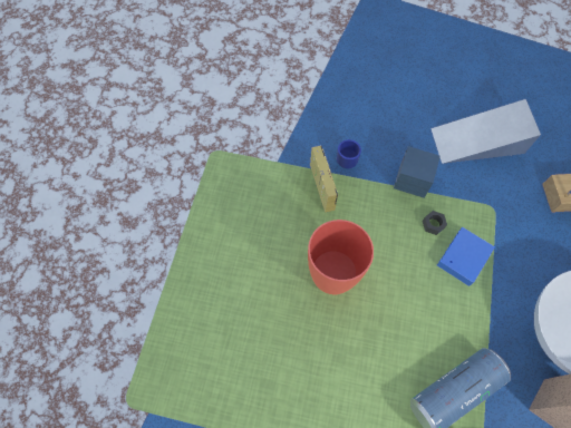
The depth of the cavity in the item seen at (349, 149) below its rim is 1.0 inches.
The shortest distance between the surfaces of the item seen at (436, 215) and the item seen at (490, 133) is 4.0 inches.
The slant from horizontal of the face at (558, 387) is 90°.
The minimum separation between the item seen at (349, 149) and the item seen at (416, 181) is 2.7 inches.
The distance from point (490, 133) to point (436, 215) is 7.1 inches.
